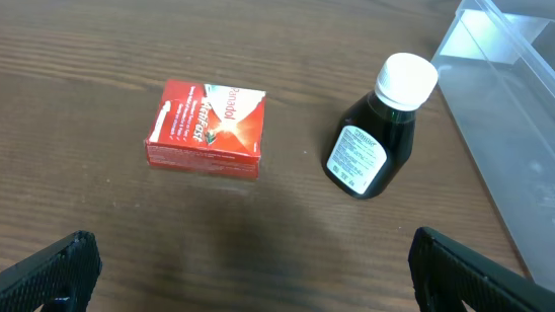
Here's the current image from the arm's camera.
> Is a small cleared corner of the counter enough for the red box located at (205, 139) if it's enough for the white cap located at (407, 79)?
No
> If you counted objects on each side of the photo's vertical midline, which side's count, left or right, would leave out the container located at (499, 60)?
Left
